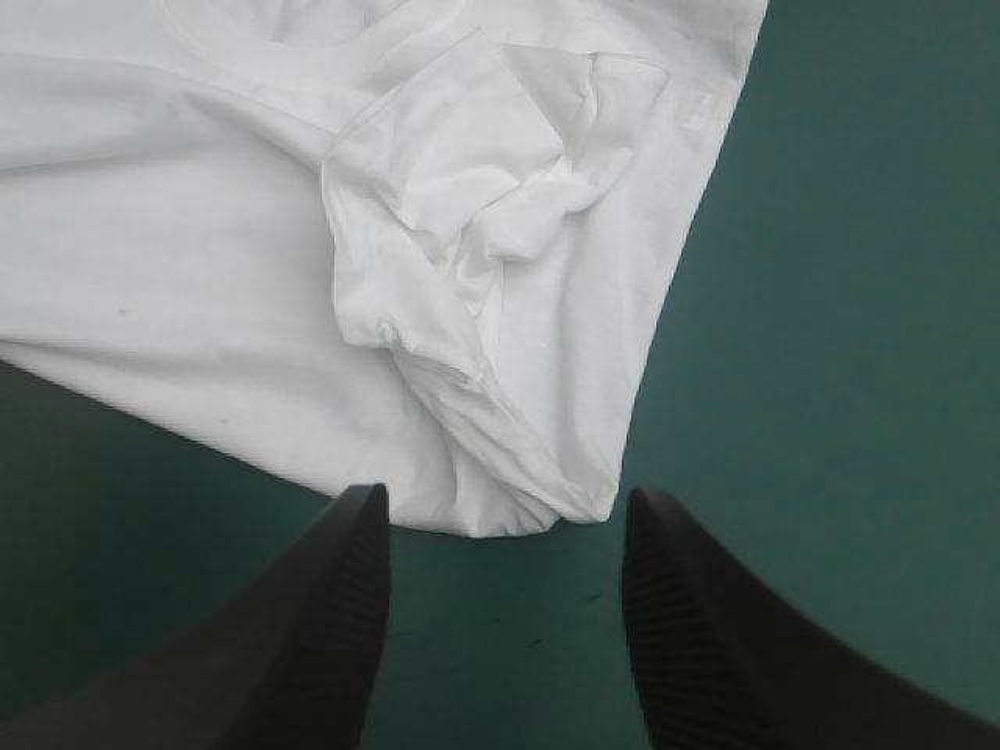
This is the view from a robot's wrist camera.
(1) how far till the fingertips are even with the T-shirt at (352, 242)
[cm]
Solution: 23.8
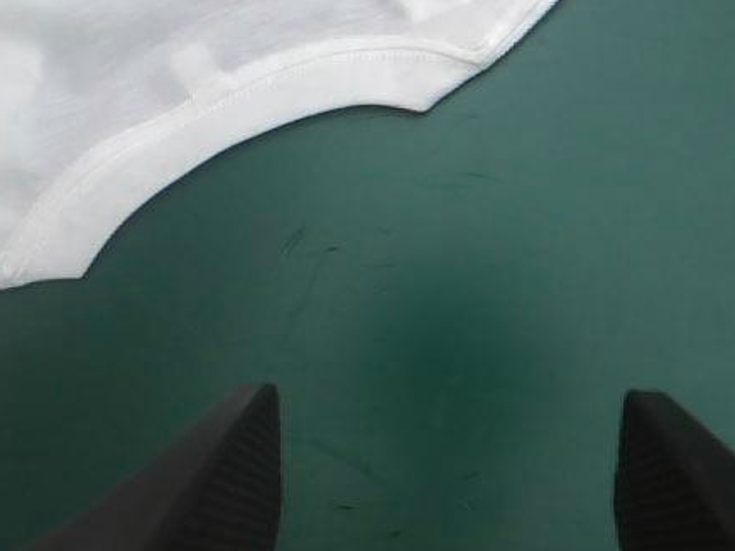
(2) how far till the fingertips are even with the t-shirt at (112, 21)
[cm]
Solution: 19.8
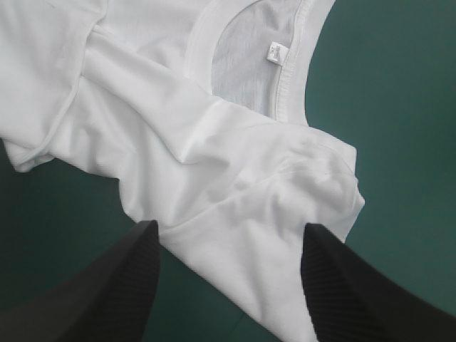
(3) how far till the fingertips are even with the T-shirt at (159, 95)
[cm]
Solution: 18.6
